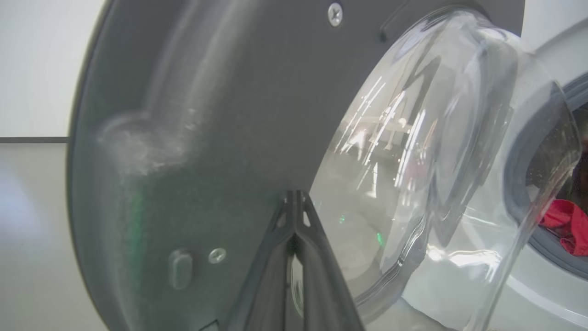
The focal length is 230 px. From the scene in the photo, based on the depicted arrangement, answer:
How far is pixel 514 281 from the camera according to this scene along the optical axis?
40.1cm

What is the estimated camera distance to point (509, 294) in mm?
413
